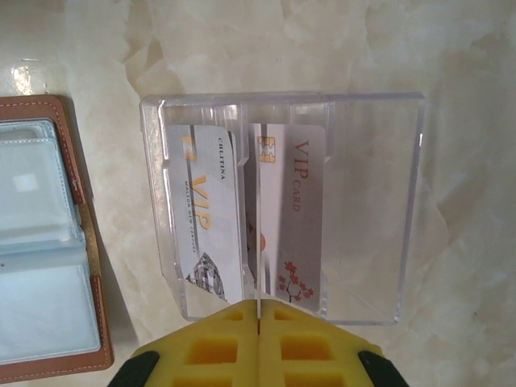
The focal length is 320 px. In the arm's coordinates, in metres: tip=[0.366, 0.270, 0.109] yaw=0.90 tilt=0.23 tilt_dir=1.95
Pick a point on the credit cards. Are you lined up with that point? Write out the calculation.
Credit cards: at (206, 218)
Spot straight below the gripper: (246, 247)
Offset right in the image ≈ -0.017 m
Offset up in the image ≈ 0.011 m
Image right, in the arm's axes = (cos(yaw), sin(yaw)) = (cos(0.90), sin(0.90)) = (0.622, 0.783)
Image up, in the arm's axes = (-sin(yaw), cos(yaw)) = (-0.783, 0.622)
Move = offset right · image right + offset up · image up = -0.017 · (0.622, 0.783) + 0.011 · (-0.783, 0.622) = (-0.019, -0.006) m
Target = tip + move = (0.366, 0.270) + (-0.019, -0.006) = (0.347, 0.264) m
Length of the move = √((-0.019)² + (-0.006)²) = 0.01992 m
Lined up (within 0.02 m)? 0.01992 < 0.02, so yes
